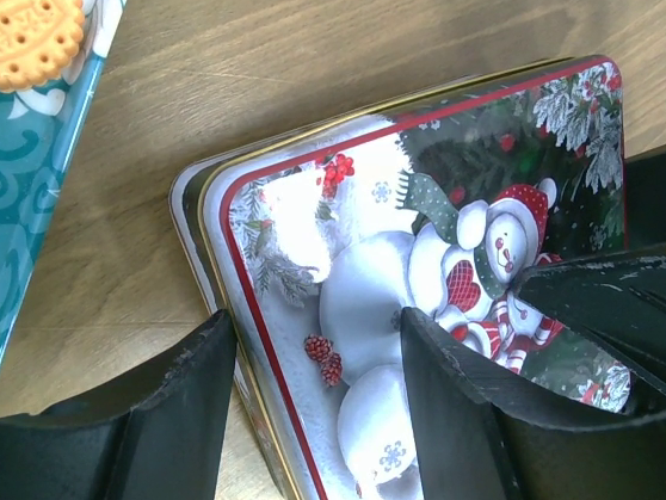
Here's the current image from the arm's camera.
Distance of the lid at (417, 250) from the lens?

15.1 cm

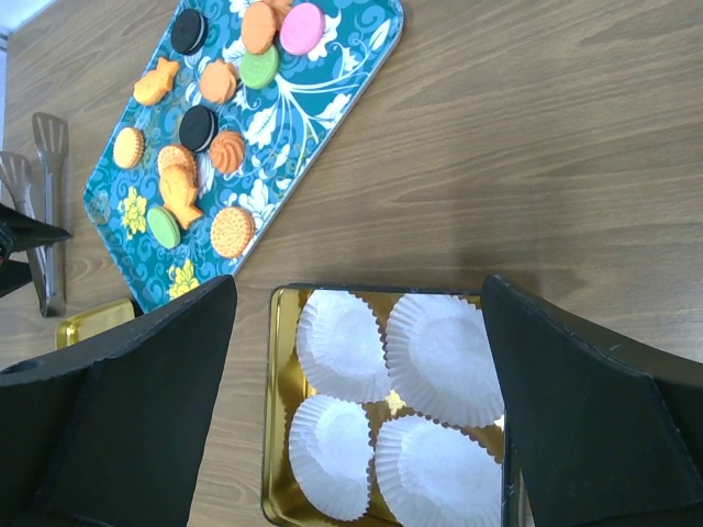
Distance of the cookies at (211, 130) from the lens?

41.0 cm

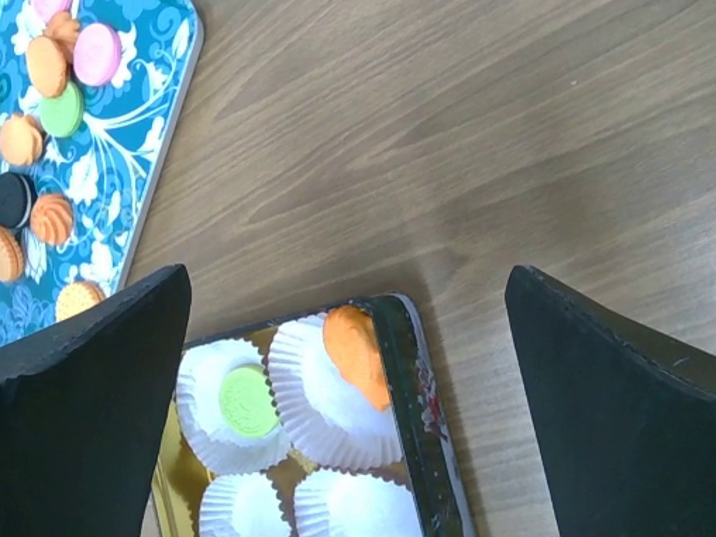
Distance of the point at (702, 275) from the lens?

23.3 cm

